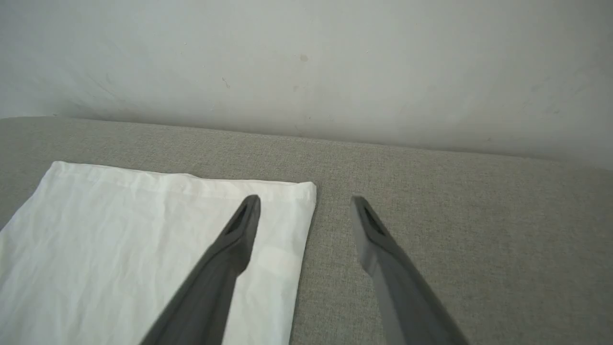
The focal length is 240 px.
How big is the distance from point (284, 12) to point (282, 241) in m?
0.22

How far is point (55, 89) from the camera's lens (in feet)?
1.37

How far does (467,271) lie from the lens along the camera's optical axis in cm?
20.3

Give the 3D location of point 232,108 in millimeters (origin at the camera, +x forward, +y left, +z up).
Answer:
(378, 116, 101)

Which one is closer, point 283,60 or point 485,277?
point 485,277

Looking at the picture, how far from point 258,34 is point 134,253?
264 millimetres

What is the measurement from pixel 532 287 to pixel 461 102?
0.21 meters

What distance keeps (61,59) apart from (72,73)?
0.03 meters

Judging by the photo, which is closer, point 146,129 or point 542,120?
point 542,120

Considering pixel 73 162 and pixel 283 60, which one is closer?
pixel 283 60

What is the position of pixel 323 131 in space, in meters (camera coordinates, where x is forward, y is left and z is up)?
(0.386, -0.030, 0.065)

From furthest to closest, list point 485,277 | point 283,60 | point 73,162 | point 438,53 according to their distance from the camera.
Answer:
point 73,162, point 283,60, point 438,53, point 485,277

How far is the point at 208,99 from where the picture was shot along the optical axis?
369mm

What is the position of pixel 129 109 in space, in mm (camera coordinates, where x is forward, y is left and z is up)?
(434, 329, 116)

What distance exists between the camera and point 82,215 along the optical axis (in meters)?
0.27

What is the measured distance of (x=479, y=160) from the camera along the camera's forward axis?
26.6 cm

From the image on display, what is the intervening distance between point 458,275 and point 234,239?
0.21 metres

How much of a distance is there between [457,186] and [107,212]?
0.39 m

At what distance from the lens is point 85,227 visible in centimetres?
25.7

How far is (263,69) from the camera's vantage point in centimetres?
29.9

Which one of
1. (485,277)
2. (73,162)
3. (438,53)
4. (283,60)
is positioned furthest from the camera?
(73,162)

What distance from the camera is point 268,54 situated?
0.28 m

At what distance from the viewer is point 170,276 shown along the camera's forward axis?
0.722ft
